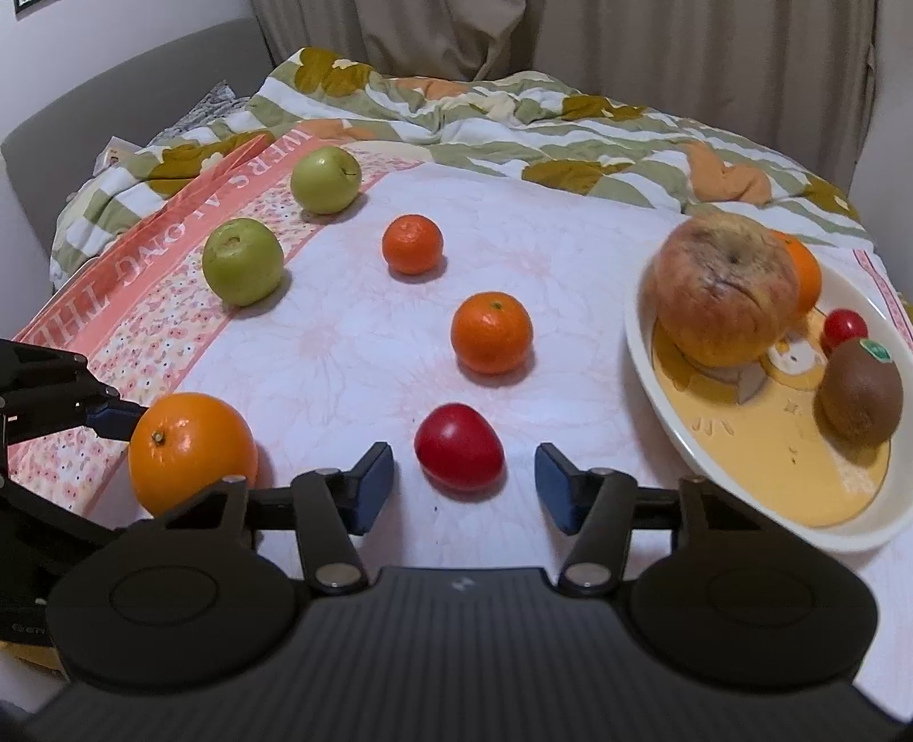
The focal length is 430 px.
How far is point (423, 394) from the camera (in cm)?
19.5
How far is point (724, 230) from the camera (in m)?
0.160
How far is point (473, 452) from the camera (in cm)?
15.2
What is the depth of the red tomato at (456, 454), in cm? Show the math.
True span ≈ 3.1 cm
Endpoints: (423, 471), (496, 434)
Apparent span = sqrt((496 - 423)^2 + (471 - 434)^2) = 82 px
Depth = focal length * true span / apparent span = 430 * 3.1 / 82 = 16.3 cm
